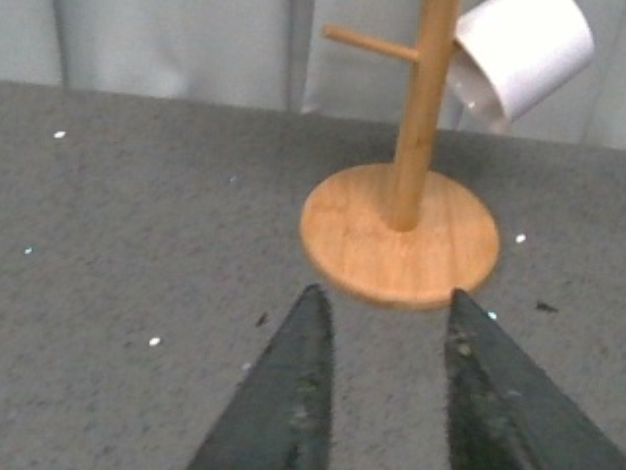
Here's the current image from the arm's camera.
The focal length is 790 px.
Which is farther away in this picture, pixel <587, 327> or pixel <40, 85>?
A. pixel <40, 85>
B. pixel <587, 327>
A

how far is pixel <563, 44> from pixel <203, 333> in real life
A. 56.8 cm
B. 25.9 cm
B

How far back from the lens is pixel <563, 44>?
A. 26.4 cm
B. 42.7 cm
C. 69.1 cm
B

Given pixel <77, 58> and pixel <58, 211>, return the one farther from the camera.
A. pixel <77, 58>
B. pixel <58, 211>
A

